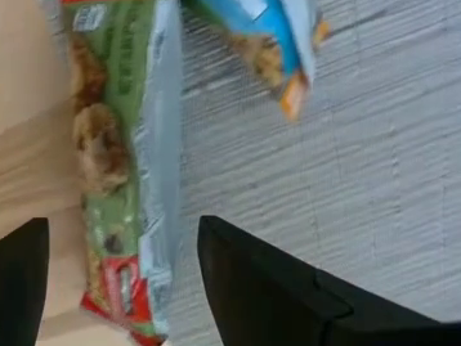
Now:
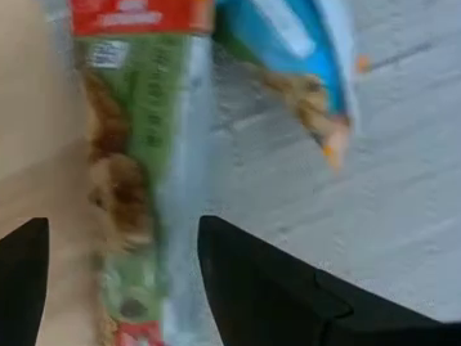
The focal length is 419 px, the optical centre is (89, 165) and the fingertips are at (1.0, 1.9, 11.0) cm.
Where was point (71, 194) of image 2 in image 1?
[61, 145]
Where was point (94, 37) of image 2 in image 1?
[78, 3]
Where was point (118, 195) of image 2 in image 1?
[98, 141]
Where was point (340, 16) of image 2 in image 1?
out of view
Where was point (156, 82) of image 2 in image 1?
[128, 40]
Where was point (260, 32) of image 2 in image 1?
out of view
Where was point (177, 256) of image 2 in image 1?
[152, 197]
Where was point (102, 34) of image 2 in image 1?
[85, 0]
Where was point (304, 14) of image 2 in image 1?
out of view
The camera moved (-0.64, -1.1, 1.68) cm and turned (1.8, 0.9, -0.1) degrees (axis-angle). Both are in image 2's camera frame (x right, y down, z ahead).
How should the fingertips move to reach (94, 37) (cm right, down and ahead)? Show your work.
In image 1: (78, 3)
Lens distortion: small
Without the rotation = (78, 3) rotated by (-1.8, -0.9, 0.1) degrees = (72, 18)
Parallax in x = 72 − 94 = -22 px
Pixels from centre = 72 − 89 = -17 px
Depth = (focal length × move right − pixels from centre × move ahead) / parallax = (419 × (-0.64) − (-17) × 1.68) / (-22) = (-268.16 − (-28.56)) / (-22) = -239.6 / (-22) = 10.9 cm
Right of the camera = (x − centre x) × depth / focal length = (94 − 89) × 10.9 / 419 = 0.1 cm
Down from the camera = (y − centre y) × depth / focal length = (37 − 165) × 10.9 / 419 = -3.3 cm
Offset = (right, down, depth) − fingertips = (0.1, -3.3, 10.9) − (1.0, 1.9, 11.0) = (-0.9, -5.2, -0.1) cm
Is that point where the fingertips would close? no
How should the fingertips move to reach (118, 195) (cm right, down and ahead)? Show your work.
In image 1: (98, 141)
Lens distortion: small
Without the rotation = (98, 141) rotated by (-1.8, -0.9, 0.1) degrees = (91, 154)
Parallax in y = 154 − 195 = -41 px
Pixels from centre = 154 − 165 = -11 px
Depth = (focal length × move down − pixels from centre × move ahead) / parallax = (419 × (-1.1) − (-11) × 1.68) / (-41) = (-460.9 − (-18.48)) / (-41) = -442.42 / (-41) = 10.8 cm
Right of the camera = (x − centre x) × depth / focal length = (118 − 89) × 10.8 / 419 = 0.7 cm
Down from the camera = (y − centre y) × depth / focal length = (195 − 165) × 10.8 / 419 = 0.8 cm
Offset = (right, down, depth) − fingertips = (0.7, 0.8, 10.8) − (1.0, 1.9, 11.0) = (-0.3, -1.1, -0.2) cm
Is that point where the fingertips would close? maybe
